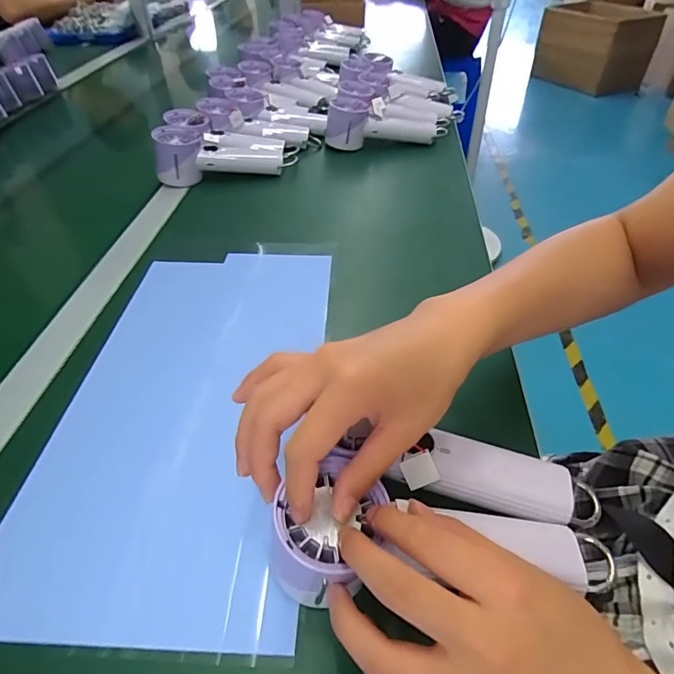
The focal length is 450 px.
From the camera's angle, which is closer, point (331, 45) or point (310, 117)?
point (310, 117)

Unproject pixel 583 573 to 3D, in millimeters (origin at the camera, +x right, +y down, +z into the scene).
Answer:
(136, 131, 249)

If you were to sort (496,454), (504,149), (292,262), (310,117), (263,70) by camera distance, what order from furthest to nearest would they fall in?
(504,149), (263,70), (310,117), (292,262), (496,454)

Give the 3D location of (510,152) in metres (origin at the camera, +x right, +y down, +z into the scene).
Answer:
(0.932, -0.988, 2.415)

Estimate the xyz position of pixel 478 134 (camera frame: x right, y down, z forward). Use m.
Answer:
(0.436, -0.623, 1.384)

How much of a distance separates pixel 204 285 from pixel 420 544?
14.65 inches

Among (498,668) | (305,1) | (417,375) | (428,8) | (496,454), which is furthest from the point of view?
(428,8)

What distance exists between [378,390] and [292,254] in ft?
1.060

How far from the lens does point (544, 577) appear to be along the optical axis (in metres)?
0.217

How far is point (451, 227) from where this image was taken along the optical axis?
55.7 cm

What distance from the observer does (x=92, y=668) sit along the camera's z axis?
0.239 m

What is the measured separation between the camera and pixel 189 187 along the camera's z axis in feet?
2.042

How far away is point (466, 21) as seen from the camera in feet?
6.991

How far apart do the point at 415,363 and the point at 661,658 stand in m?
0.256

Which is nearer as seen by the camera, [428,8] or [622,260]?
[622,260]

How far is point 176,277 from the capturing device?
492mm

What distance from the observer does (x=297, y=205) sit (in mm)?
613

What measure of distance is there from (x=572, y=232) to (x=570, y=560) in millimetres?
236

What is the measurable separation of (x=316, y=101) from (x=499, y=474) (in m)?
0.773

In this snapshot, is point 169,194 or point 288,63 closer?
point 169,194

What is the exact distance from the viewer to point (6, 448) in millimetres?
335

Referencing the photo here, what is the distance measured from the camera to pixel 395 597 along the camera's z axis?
0.632ft

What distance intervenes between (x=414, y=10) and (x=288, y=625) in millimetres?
2467
